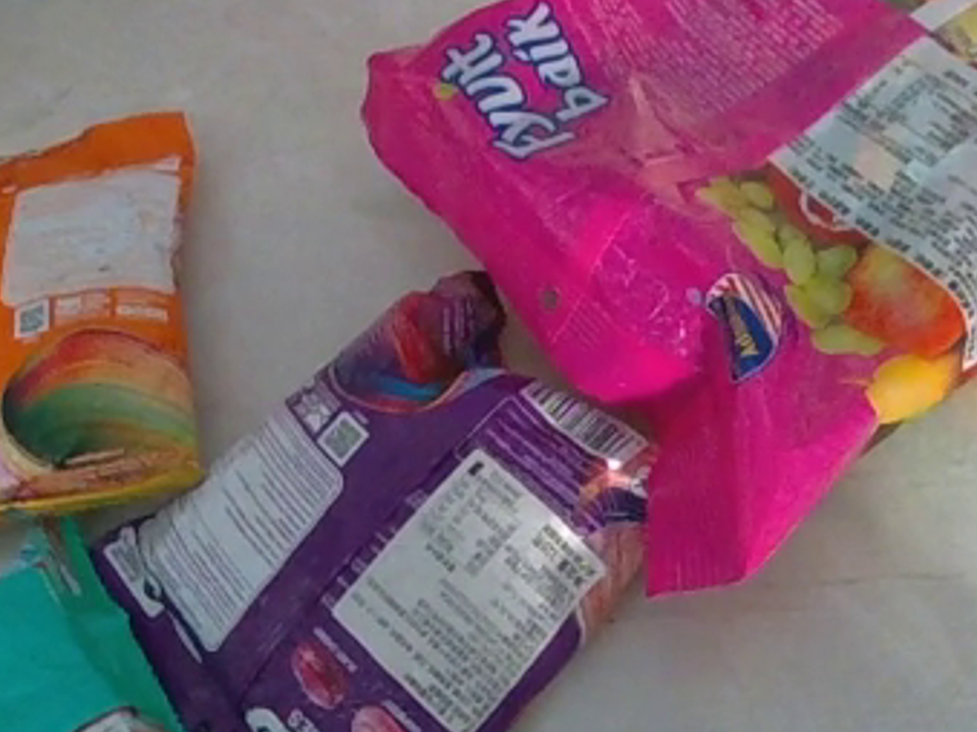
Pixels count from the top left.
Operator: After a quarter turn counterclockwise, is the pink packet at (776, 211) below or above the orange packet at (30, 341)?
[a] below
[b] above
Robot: b
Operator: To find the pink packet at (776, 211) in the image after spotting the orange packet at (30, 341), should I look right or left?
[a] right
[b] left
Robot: a
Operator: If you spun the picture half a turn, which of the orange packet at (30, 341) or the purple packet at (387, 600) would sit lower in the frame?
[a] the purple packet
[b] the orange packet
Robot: b
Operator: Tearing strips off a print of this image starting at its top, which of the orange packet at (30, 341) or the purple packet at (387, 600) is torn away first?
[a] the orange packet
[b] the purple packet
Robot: a
